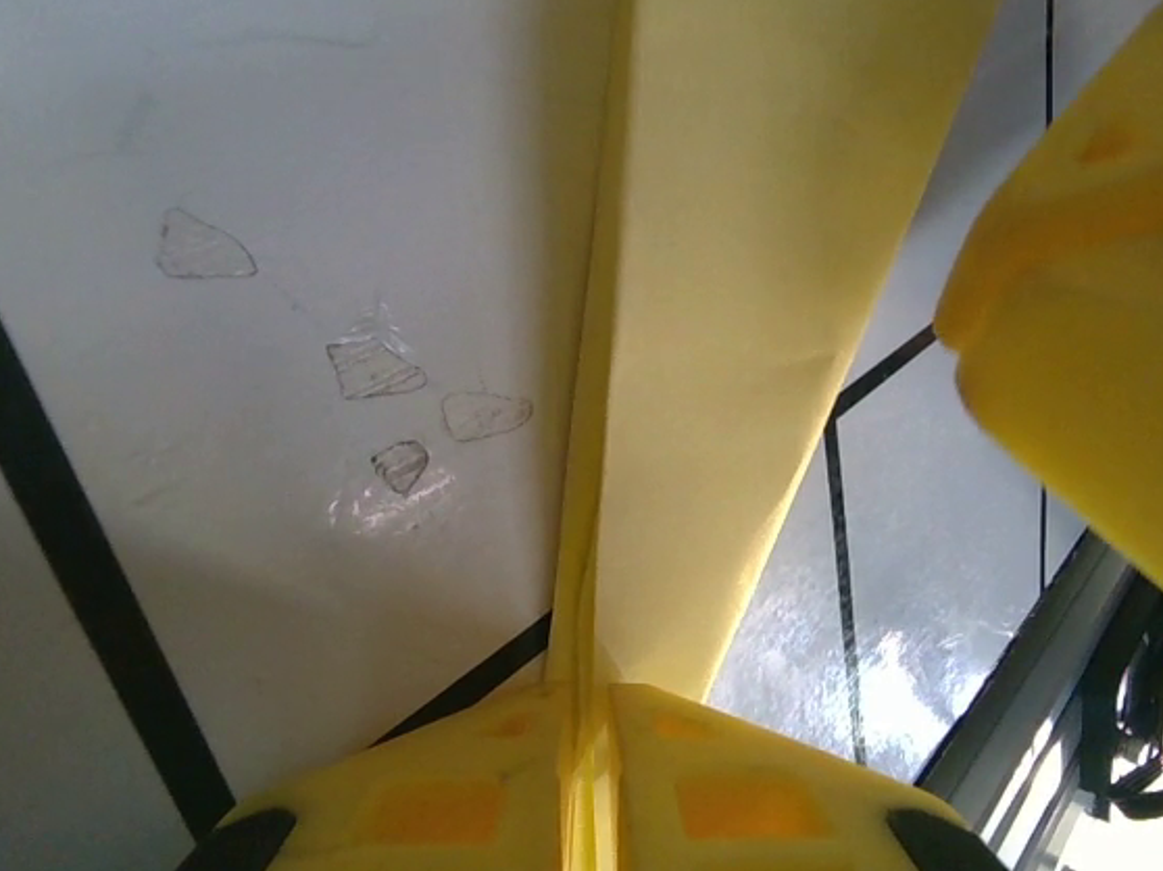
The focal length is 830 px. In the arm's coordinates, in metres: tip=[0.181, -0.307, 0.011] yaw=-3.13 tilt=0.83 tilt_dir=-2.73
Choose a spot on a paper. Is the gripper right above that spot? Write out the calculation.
Paper: pixel (745, 271)
Going straight down, the gripper lands at: (558, 707)
Error right in the image ~ 0.028 m
Error up in the image ~ 0.051 m
Image right, in the arm's axes = (cos(yaw), sin(yaw)) = (cos(-3.13), sin(-3.13)) = (-1.000, -0.012)
Image up, in the arm's axes = (-sin(yaw), cos(yaw)) = (0.012, -1.000)
Move = error right * image right + error up * image up = 0.028 * (-1.000, -0.012) + 0.051 * (0.012, -1.000) = (-0.027, -0.051) m
Goal = tip + move = (0.181, -0.307) + (-0.027, -0.051) = (0.154, -0.358) m
Length of the move = sqrt((-0.027)**2 + (-0.051)**2) = 0.058 m
Lined up (within 0.02 m)? 0.058 >= 0.02, so no
